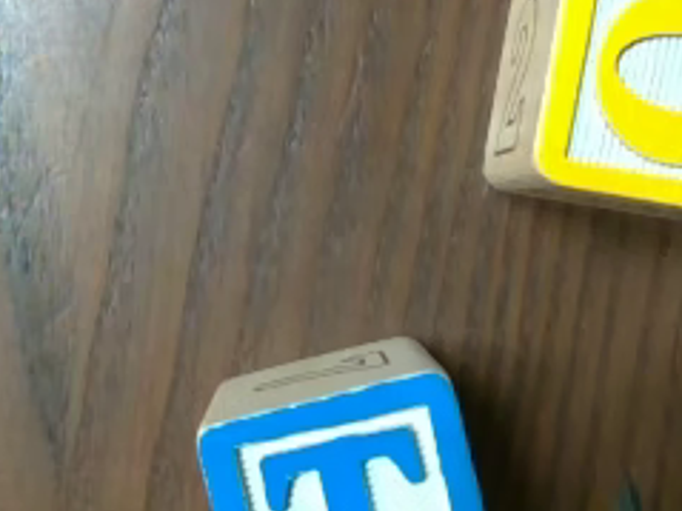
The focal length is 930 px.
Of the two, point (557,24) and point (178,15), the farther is point (178,15).
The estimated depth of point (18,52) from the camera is 13.1 cm.
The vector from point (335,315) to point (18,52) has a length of 5.9 cm.
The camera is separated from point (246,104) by 13.2 cm.
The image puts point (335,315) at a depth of 13.4 cm.
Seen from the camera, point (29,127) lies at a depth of 13.1 cm.
